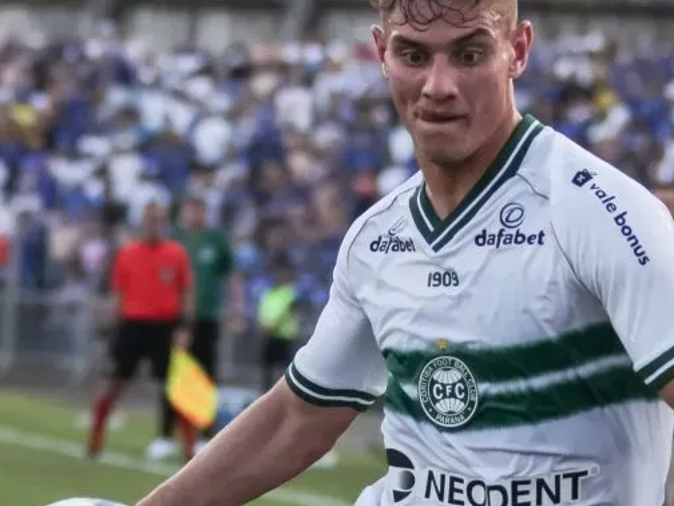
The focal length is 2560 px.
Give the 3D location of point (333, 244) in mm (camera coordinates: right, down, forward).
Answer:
(-39, -102, 30047)

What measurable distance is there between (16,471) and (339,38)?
27834 mm

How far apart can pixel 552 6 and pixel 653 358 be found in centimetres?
4056

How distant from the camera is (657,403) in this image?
4.81m

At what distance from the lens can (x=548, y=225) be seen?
474 centimetres

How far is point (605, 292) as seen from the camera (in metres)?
4.59

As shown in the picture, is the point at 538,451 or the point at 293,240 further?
the point at 293,240

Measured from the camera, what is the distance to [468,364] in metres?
4.83

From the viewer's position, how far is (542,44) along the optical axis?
40730 mm

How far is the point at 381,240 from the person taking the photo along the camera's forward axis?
5107mm

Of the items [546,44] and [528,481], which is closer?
[528,481]

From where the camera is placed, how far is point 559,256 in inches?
185

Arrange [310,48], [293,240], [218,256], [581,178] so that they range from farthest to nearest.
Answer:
[310,48]
[293,240]
[218,256]
[581,178]

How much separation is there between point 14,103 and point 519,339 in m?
34.6

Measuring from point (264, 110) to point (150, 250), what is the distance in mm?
15978

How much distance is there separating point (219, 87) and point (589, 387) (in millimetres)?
34053

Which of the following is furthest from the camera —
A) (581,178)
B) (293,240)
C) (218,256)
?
(293,240)

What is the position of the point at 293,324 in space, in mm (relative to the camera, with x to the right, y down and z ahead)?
(-463, 763, 27251)

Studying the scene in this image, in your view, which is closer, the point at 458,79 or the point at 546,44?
the point at 458,79

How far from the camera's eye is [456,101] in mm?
4782

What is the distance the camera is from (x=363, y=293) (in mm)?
5159

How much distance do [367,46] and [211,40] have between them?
8212 mm

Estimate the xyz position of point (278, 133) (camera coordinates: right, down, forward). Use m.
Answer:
(-0.81, -1.66, 35.63)
